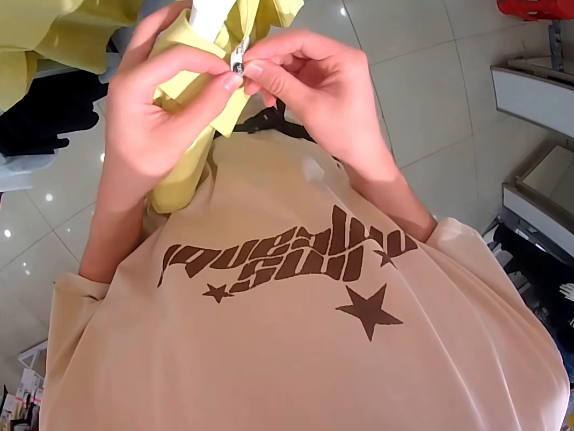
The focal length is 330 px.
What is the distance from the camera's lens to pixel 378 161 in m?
0.278

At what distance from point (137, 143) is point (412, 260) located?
23.8 cm

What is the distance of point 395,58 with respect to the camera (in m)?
1.493

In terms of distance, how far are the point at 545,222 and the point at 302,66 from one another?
273.1cm

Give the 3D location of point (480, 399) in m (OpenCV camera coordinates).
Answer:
(0.130, 0.117, 0.164)

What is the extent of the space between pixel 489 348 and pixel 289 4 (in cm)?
34.2

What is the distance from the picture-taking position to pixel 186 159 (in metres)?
0.275

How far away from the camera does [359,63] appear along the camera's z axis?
22.9 centimetres

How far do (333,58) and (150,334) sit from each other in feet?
0.801

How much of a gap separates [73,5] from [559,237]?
9.557 ft

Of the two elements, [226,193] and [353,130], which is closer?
[353,130]

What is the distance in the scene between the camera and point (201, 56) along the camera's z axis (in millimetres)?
213

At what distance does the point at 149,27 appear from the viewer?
20.9 centimetres

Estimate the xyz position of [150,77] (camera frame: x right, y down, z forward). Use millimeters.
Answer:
(-92, -96, 197)

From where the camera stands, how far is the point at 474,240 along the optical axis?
379mm

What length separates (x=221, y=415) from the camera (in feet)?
0.506

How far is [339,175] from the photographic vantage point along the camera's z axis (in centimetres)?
36.3

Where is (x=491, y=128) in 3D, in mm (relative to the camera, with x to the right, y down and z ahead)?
(1373, -600, 1849)

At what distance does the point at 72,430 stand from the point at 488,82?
2.329 m
